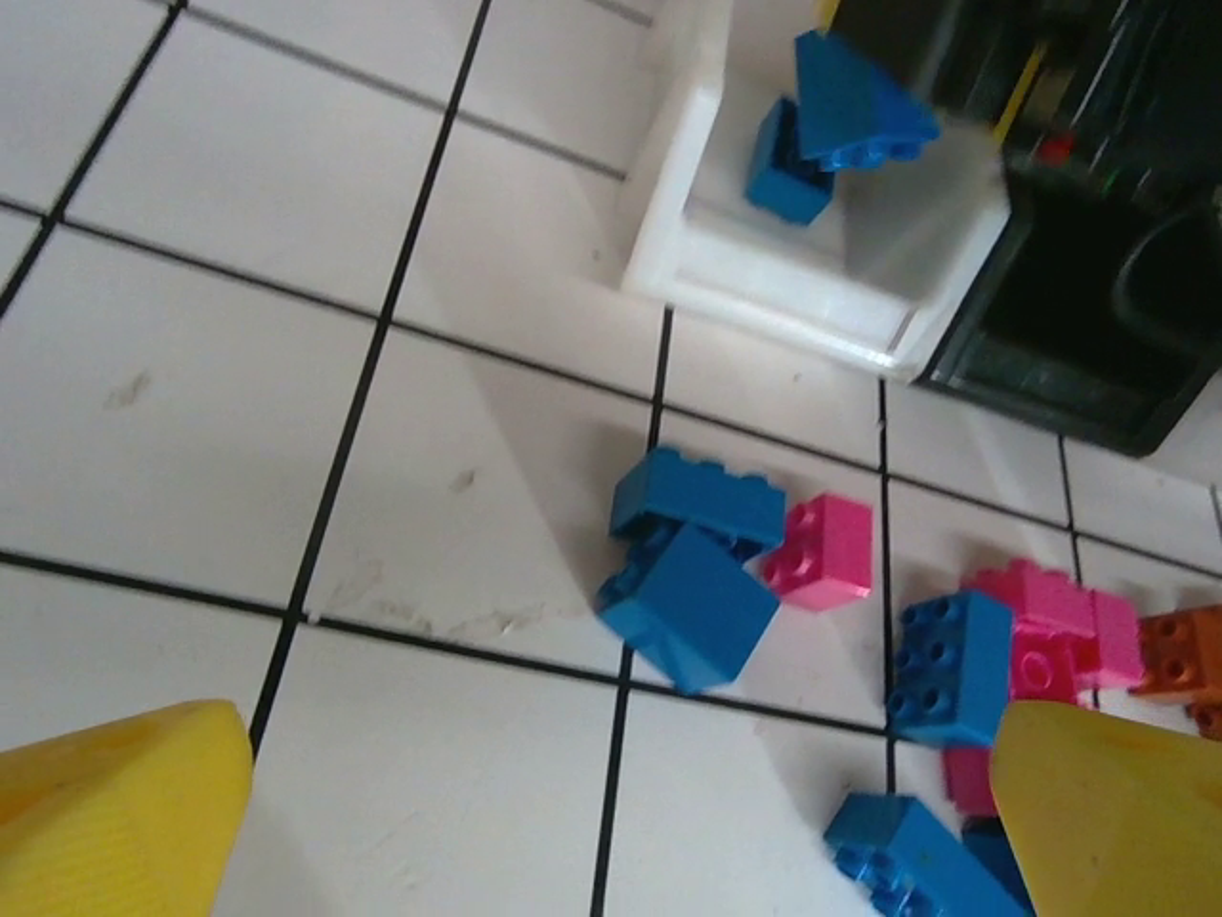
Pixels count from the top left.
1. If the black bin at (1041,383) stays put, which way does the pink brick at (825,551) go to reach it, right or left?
right
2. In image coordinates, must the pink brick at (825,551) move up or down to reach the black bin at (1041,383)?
up
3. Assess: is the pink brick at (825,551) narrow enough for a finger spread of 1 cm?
No
